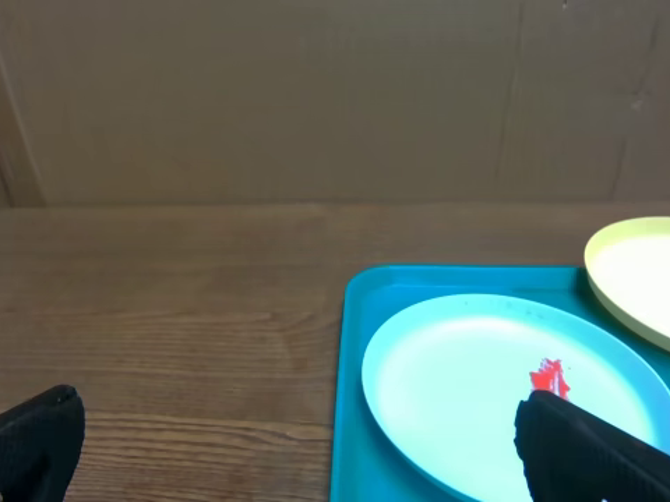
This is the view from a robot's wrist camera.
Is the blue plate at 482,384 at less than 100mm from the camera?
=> No
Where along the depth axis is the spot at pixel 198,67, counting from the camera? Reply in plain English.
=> The spot at pixel 198,67 appears at a camera distance of 559mm.
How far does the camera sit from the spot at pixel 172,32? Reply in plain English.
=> The spot at pixel 172,32 lies at roughly 541mm from the camera.
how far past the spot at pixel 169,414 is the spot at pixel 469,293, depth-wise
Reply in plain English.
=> Behind the spot at pixel 169,414, at a greater camera distance, sits the spot at pixel 469,293, by 112mm.
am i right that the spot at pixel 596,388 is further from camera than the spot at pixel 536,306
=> No
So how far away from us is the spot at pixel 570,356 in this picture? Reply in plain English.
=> The distance between the lens and the spot at pixel 570,356 is 340mm.
